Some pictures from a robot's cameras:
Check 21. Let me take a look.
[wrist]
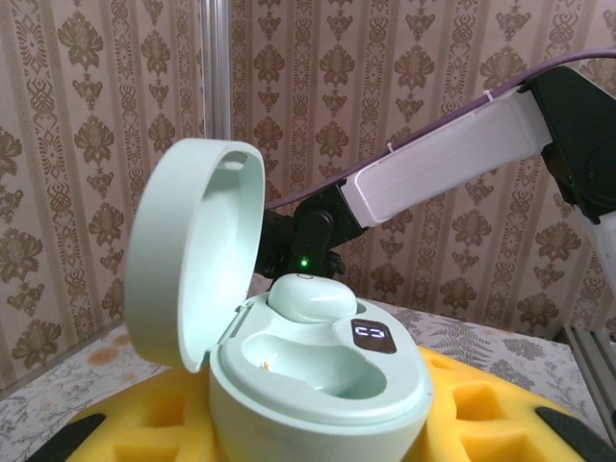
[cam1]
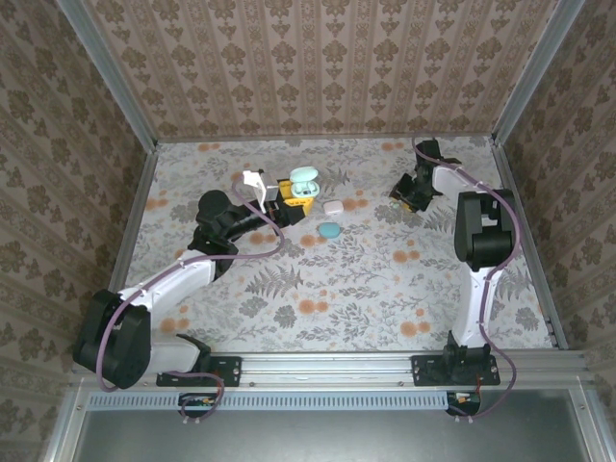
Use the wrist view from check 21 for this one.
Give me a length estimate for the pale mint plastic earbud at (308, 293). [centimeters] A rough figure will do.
~2 centimeters

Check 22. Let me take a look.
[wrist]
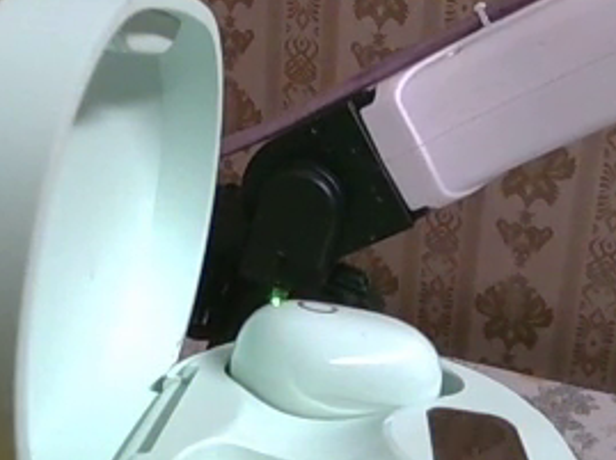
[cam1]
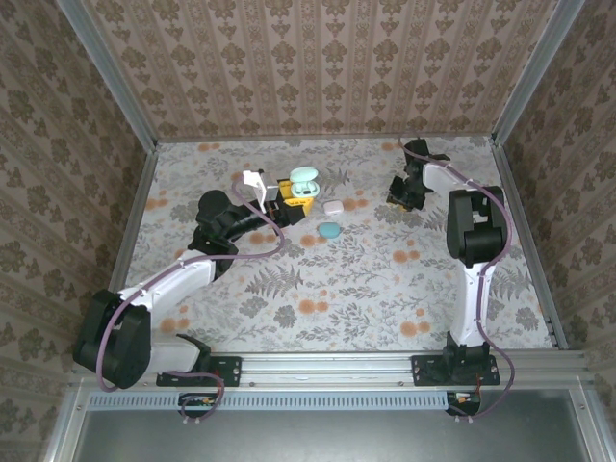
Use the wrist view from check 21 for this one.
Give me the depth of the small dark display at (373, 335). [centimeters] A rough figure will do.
~8 centimeters

